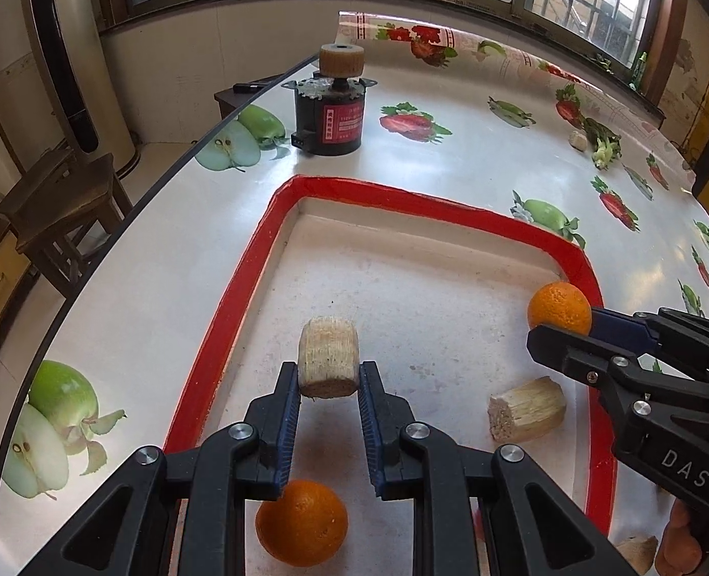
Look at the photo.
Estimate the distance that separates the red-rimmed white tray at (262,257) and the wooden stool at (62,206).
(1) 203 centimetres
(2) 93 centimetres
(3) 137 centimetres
(2)

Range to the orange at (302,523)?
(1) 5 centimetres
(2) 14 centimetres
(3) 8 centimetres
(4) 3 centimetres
(3)

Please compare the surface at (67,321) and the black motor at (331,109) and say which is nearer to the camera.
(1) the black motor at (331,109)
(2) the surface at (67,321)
(2)

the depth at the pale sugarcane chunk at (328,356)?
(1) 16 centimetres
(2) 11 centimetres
(2)

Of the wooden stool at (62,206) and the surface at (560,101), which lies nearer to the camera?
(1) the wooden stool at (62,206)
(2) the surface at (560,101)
(2)

